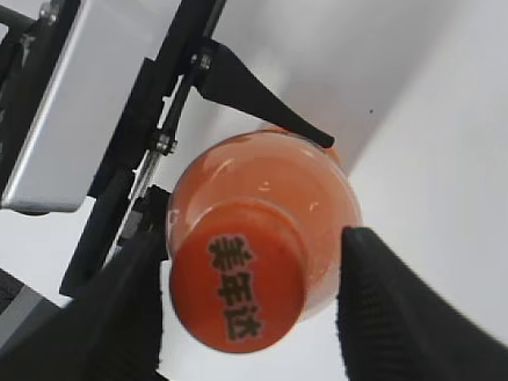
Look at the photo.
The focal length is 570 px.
would 30 mm of forward travel leave the gripper short of the bottle
Answer:
no
Determine the lateral and vertical displacement of the end effector required to align it with the orange cap in the end effector's frame.
Answer:
left by 3 mm, down by 1 mm
If the end effector should aim straight at the bottle, what in-plane move is needed?
Answer:
right by 3 mm, up by 9 mm
